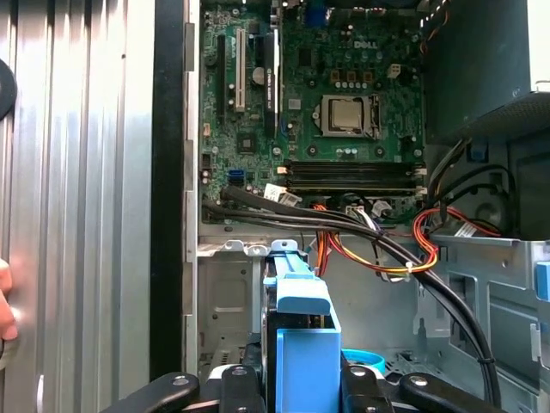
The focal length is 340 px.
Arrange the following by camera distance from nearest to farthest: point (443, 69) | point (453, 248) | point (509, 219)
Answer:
point (453, 248) < point (443, 69) < point (509, 219)

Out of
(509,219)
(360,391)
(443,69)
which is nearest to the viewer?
(360,391)

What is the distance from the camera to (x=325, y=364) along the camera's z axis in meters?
0.111

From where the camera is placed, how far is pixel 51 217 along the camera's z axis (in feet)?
1.207

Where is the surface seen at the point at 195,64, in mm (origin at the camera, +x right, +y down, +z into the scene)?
(-51, -93, 216)

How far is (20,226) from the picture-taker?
14.41 inches

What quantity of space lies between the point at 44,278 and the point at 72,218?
0.234 ft

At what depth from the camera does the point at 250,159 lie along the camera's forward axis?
0.364 m

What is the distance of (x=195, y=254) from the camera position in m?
0.211

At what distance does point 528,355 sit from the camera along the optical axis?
23.2cm

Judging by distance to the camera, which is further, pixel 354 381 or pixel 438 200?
pixel 438 200

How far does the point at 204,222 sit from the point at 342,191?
148mm

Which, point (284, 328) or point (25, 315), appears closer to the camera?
point (284, 328)

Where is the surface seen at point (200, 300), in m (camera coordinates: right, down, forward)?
(-0.081, 0.097, 0.368)

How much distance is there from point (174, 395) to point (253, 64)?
1.126 ft

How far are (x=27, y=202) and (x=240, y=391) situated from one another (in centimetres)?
38.0

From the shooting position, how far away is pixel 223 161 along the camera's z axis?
36.2cm

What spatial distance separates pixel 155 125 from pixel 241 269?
20.8cm

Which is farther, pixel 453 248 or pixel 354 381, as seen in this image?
pixel 453 248

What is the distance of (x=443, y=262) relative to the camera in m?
0.337

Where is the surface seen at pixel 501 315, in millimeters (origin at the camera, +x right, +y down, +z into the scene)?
(172, 79, 256)

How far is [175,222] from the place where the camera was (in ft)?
0.663

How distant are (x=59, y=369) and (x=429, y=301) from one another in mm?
391
